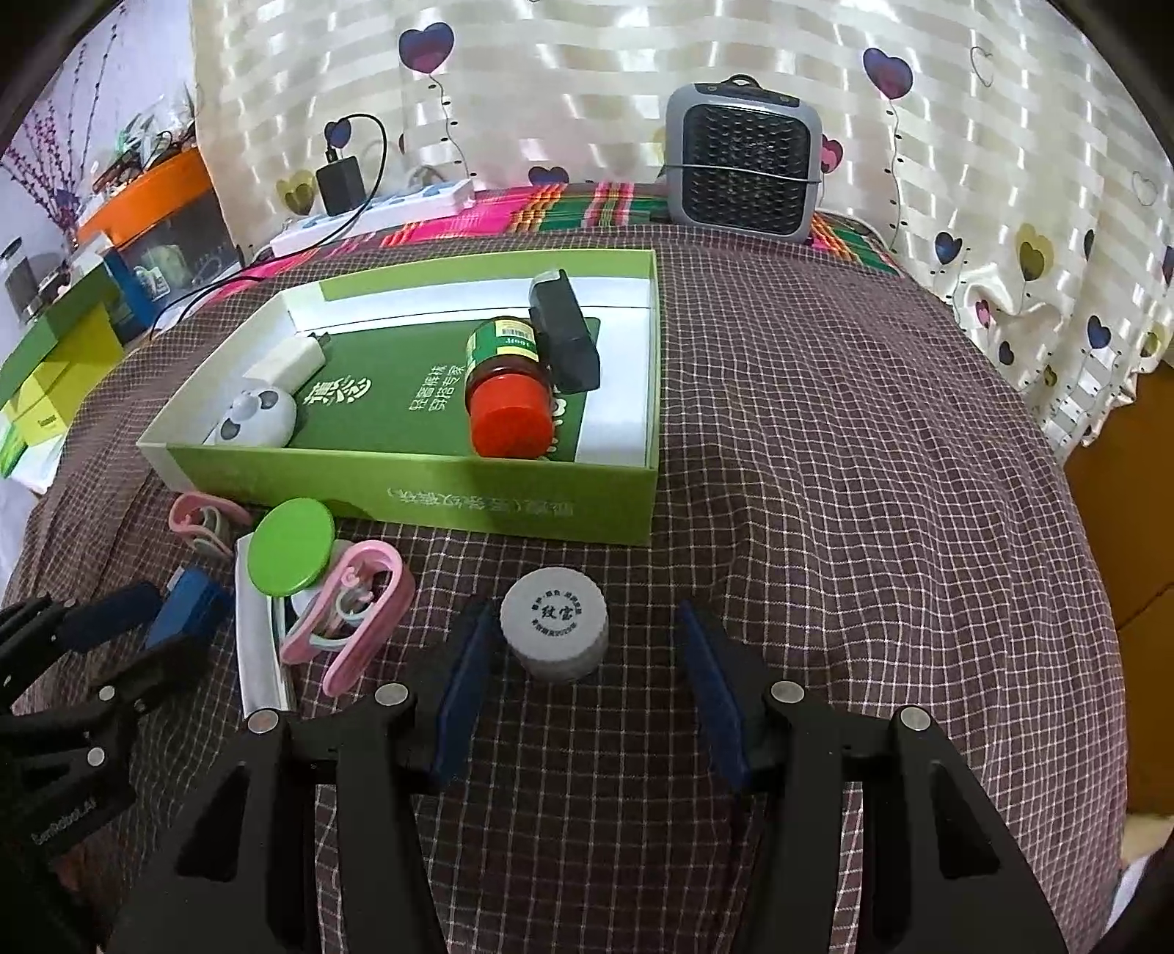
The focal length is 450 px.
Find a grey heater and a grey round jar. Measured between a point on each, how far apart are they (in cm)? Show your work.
Grey heater: at (745, 172), depth ≈ 24.7 cm
Grey round jar: at (555, 624), depth ≈ 10.4 cm
Gap across the image ≈ 28.7 cm
Depth gap = 24.7 − 10.4 = 14.3 cm
Straight-line distance = √(gap across the image² + depth gap²) = √(28.7² + 14.3²) = 32.1 cm
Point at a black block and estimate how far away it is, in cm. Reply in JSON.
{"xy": [563, 330], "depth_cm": 16.3}
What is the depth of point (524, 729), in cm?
10.5
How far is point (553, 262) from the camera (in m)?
0.205
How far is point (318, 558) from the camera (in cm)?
10.8
